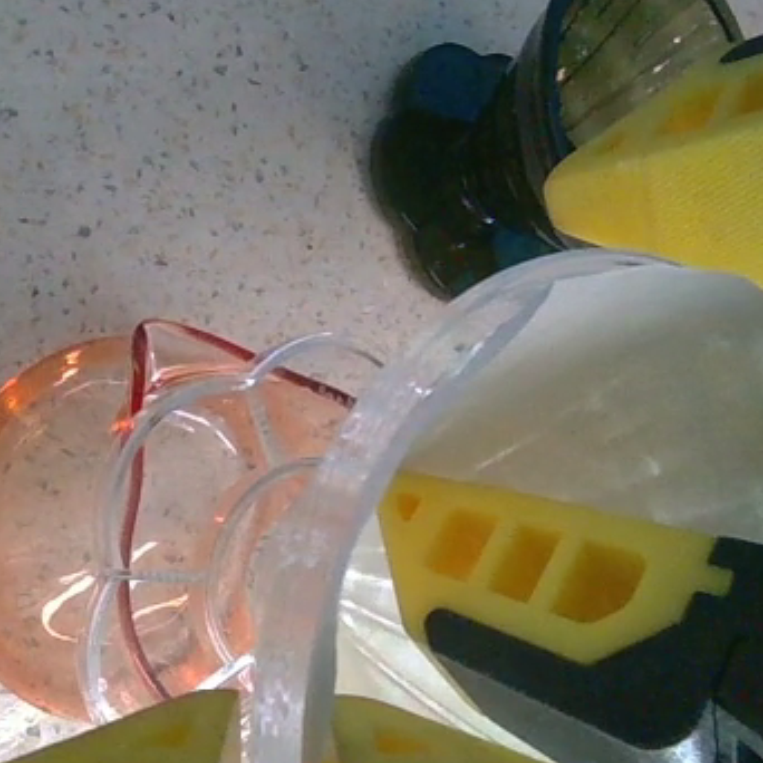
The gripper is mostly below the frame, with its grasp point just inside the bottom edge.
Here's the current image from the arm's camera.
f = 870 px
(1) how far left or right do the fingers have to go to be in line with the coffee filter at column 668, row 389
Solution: Best guess: 0.055m right.
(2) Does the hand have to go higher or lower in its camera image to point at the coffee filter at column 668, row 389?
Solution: In the picture, up.
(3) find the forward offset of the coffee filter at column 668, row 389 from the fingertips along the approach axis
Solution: 0.046m from the fingertips.
